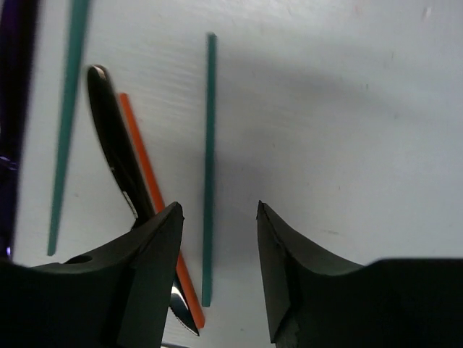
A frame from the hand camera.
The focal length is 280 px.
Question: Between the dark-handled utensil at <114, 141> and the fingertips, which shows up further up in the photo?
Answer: the dark-handled utensil at <114, 141>

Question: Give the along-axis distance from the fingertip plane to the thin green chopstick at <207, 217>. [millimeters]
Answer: 17

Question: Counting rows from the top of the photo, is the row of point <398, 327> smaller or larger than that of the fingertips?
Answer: larger

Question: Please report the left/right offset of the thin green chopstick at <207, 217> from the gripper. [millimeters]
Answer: left 10

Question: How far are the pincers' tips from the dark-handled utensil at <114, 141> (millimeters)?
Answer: 74

